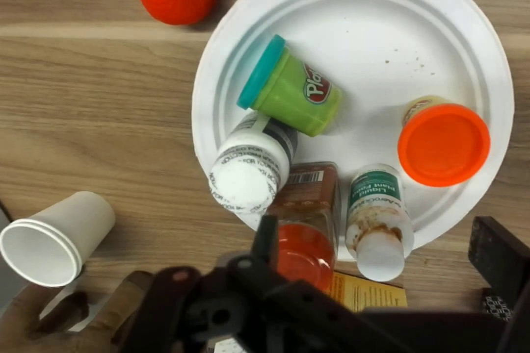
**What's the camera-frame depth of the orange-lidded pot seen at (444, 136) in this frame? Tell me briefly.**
About 210 mm from the camera.

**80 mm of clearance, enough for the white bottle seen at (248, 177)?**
Yes.

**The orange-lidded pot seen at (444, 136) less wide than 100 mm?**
Yes.

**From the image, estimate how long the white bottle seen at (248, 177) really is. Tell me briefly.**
It's 65 mm long.

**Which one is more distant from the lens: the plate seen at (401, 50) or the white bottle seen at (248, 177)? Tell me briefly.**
Looks like the plate.

